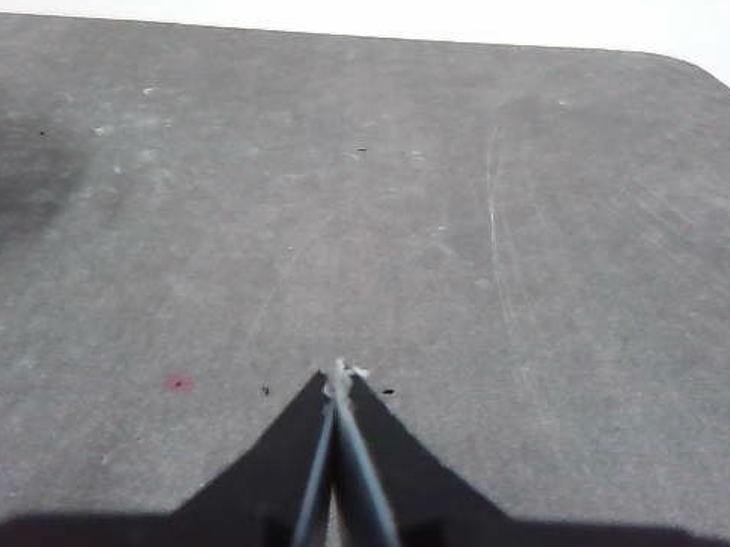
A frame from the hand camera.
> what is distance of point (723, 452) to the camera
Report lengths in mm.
285
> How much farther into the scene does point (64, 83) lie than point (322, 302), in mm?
201
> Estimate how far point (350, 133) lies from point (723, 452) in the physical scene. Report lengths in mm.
327
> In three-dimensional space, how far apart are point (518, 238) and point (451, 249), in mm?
44
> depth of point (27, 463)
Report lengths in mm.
249
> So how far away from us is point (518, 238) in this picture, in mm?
406
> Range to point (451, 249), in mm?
391
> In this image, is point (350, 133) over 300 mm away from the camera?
Yes.
